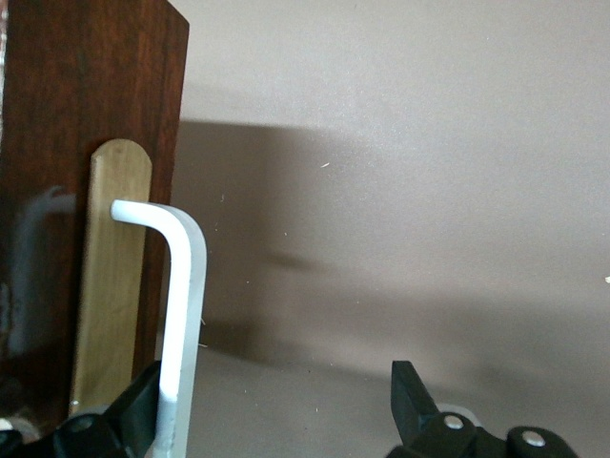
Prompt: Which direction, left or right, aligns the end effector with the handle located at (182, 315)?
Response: Relative to the gripper, the handle located at (182, 315) is on the left.

